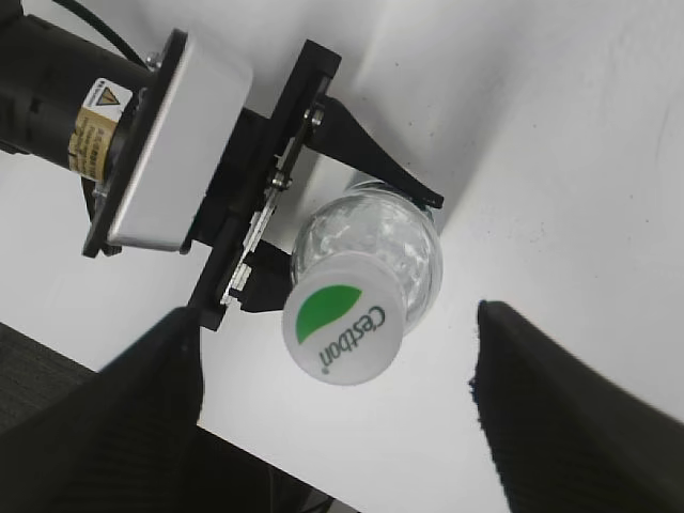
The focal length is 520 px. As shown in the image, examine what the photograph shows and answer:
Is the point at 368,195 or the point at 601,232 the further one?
the point at 601,232

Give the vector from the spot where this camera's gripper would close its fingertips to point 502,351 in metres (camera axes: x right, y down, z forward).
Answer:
(0.032, -0.003, -0.020)

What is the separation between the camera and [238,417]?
0.358 m

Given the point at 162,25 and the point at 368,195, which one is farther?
the point at 162,25

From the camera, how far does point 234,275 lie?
256mm

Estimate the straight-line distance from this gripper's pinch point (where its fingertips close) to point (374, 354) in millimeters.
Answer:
12

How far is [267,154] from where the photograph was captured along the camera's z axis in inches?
9.01

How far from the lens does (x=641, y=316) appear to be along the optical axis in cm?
29.0

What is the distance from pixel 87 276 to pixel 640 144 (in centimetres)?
34.3

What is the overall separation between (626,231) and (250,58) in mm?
228

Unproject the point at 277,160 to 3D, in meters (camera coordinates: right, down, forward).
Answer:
(-0.032, -0.036, 0.246)

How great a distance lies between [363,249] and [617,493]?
0.425 feet

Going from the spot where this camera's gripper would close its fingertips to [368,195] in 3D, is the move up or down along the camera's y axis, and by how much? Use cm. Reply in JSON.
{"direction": "up", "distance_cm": 4.2}

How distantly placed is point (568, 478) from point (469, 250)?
22.9 centimetres

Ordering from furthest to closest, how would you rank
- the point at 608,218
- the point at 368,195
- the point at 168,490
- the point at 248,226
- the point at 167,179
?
the point at 608,218
the point at 248,226
the point at 368,195
the point at 167,179
the point at 168,490

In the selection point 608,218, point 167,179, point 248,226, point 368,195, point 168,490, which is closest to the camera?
point 168,490

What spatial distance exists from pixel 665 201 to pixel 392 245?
0.171 m

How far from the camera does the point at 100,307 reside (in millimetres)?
359

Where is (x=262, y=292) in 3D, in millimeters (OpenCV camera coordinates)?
(-39, 26, 248)

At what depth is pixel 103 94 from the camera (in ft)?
0.709

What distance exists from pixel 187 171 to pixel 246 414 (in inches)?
9.32

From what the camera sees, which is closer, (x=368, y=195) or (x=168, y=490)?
(x=168, y=490)

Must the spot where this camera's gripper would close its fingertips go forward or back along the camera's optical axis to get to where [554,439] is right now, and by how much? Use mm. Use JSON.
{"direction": "back", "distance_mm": 40}

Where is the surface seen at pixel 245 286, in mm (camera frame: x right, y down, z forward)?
(-48, 24, 253)

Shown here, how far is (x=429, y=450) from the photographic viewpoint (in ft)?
1.100

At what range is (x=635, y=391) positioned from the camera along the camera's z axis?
0.985 feet

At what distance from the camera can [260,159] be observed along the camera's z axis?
227mm
